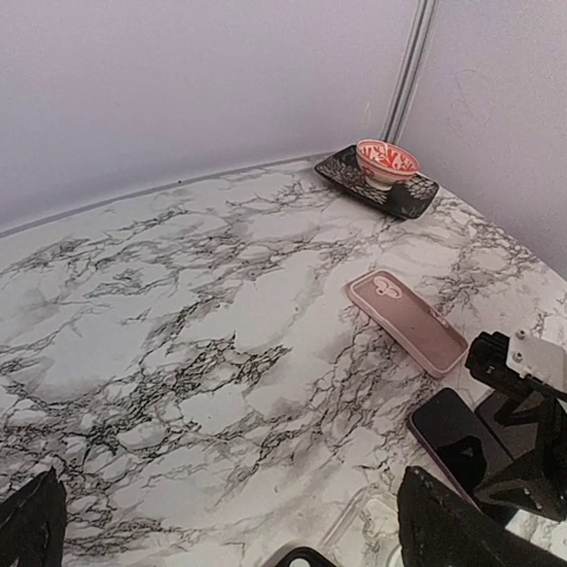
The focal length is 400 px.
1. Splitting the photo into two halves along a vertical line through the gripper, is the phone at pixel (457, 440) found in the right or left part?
right
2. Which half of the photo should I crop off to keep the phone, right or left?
left
